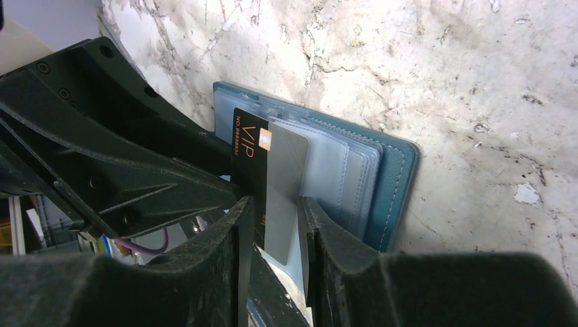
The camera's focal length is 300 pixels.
Question: In this picture, how far from the camera is the point at (x=189, y=153) (millimeters)? Roughly is fine.
Answer: 186 millimetres

Question: What distance is the point at (x=341, y=144) from the camera at (millimeters)? Roughly is fine.
Answer: 126 millimetres

Question: Tell me how far into the scene the point at (x=236, y=48) sits, measured from the camera. (Unit: millimeters) Roughly is fine.
Answer: 193 millimetres

Question: the depth at the point at (x=452, y=116) (millimeters)? Roughly is fine.
Answer: 97 millimetres

Question: Compute the depth of the point at (x=458, y=190) in camera coordinates. (Unit: millimeters) Roughly is fine.
Answer: 101 millimetres

Question: i need the depth for the point at (x=234, y=32)
(Unit: millimeters) Roughly is fine.
Answer: 190 millimetres

